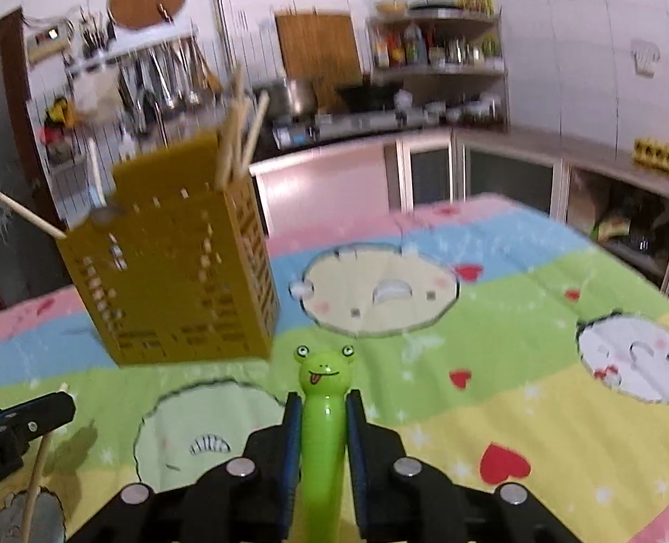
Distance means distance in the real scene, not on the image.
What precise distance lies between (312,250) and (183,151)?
176 mm

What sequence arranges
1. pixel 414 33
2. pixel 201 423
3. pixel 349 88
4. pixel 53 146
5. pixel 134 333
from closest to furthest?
pixel 201 423
pixel 134 333
pixel 53 146
pixel 349 88
pixel 414 33

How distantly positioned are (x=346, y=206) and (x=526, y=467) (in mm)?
1279

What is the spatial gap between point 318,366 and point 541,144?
4.539 ft

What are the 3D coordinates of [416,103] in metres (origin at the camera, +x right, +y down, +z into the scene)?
(0.500, -1.030, 1.905)

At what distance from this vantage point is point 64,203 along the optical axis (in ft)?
3.948

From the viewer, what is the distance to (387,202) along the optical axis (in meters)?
1.466

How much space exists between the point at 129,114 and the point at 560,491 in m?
1.664

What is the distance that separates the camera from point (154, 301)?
23.3cm

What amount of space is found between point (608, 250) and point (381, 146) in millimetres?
974

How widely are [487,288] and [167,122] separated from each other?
57.60 inches

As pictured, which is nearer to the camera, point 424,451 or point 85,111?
point 424,451

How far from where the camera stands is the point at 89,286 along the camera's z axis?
226 mm

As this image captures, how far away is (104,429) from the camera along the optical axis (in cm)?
19.4

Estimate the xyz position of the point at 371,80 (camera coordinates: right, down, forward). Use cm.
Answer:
(16.0, -82.5, 133.1)

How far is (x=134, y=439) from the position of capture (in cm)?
18.6

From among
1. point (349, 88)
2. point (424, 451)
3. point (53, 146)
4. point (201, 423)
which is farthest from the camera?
point (349, 88)

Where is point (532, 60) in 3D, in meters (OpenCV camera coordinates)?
(1.040, -1.144, 1.368)

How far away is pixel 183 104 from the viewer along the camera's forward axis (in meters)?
1.266

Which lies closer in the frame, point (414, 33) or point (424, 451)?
point (424, 451)

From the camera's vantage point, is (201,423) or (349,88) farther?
(349,88)

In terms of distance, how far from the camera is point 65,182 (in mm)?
1170

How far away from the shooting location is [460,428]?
167 mm
